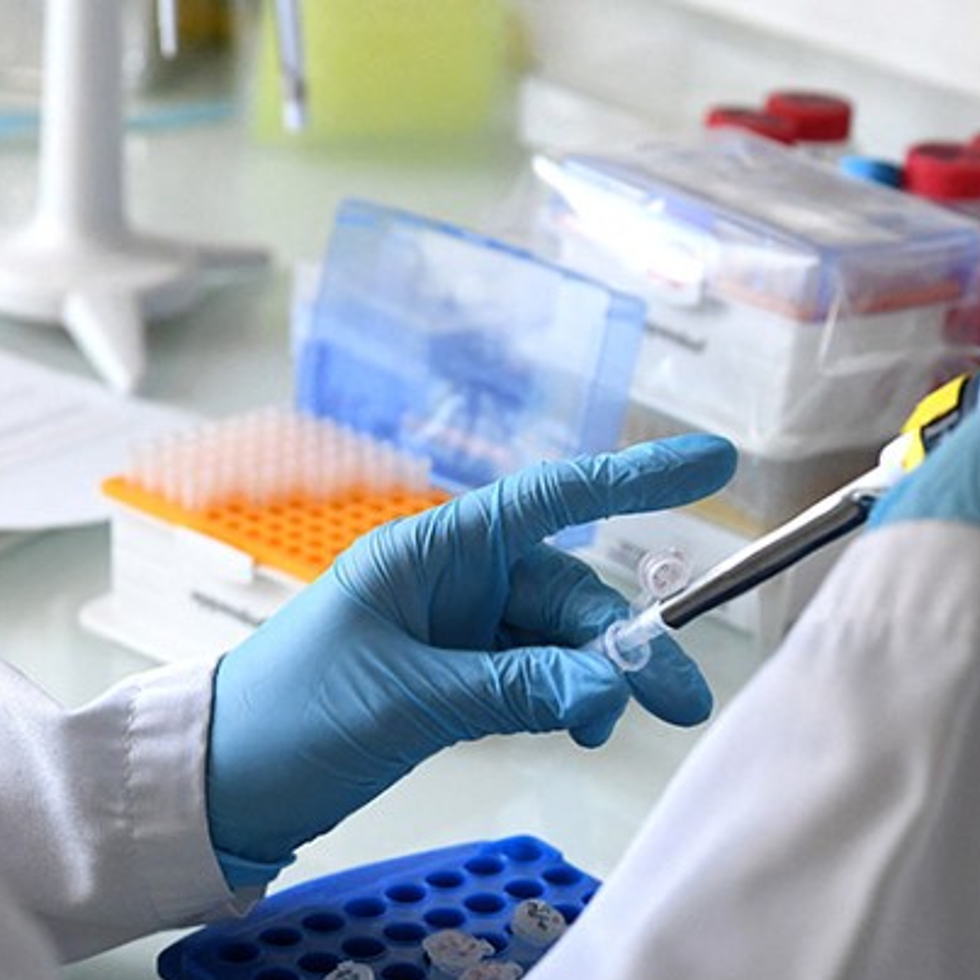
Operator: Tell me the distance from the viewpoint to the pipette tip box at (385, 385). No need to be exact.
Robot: approximately 134 cm
